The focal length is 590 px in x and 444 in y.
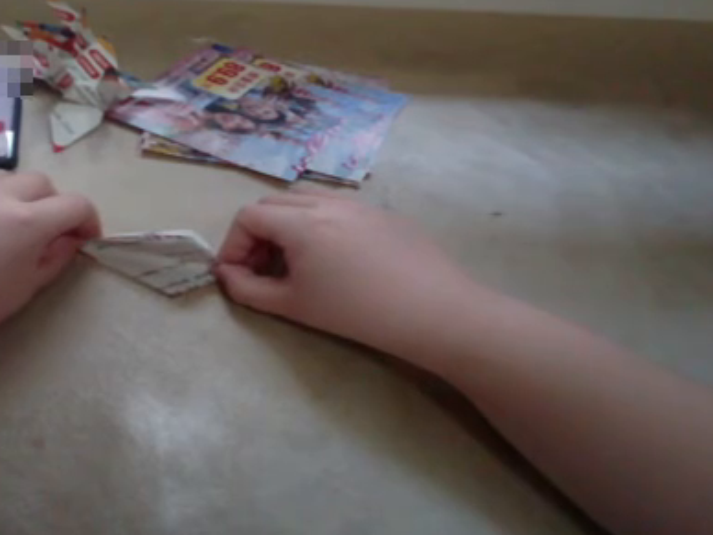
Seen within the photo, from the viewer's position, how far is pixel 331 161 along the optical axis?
387mm

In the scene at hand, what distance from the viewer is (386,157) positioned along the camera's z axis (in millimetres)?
410

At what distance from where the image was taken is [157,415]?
24.1 cm

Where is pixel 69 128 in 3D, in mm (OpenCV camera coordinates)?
(-173, -116, 329)

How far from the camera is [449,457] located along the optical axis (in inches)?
11.20

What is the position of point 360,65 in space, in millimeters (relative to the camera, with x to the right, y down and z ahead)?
(3, -214, 485)

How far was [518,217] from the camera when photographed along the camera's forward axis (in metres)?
0.408

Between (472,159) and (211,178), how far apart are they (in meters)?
0.181

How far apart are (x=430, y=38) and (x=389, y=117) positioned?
0.539 ft

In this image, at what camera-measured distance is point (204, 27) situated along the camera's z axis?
1.553ft

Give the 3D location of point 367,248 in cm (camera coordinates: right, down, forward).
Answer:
(0.3, -1.1, 25.7)

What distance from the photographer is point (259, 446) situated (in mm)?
251

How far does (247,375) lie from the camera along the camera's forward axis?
0.886 ft

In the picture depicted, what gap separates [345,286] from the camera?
25.9 centimetres
